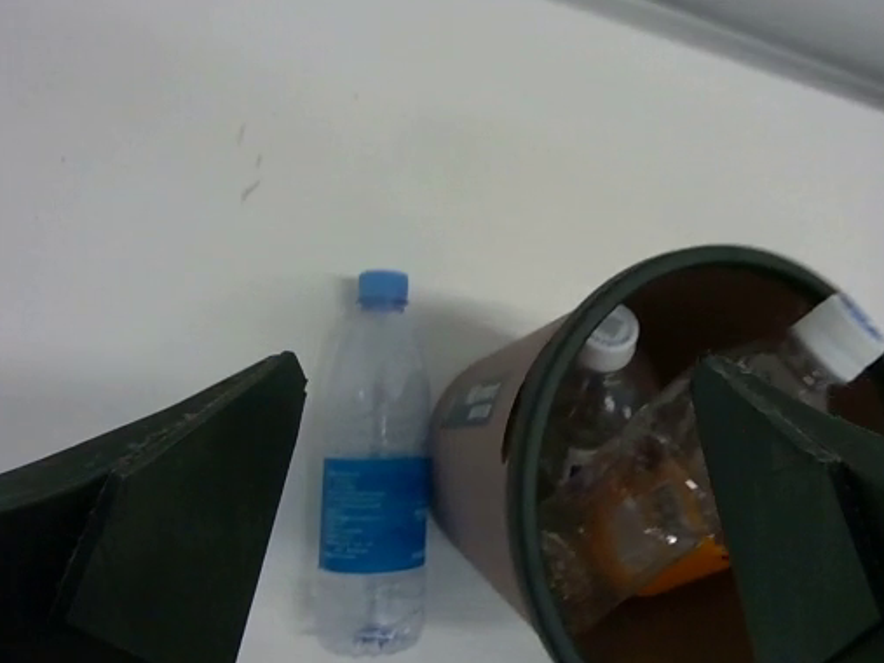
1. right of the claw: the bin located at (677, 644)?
Yes
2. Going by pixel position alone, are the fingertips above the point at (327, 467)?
Yes
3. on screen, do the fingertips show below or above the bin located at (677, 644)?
Above
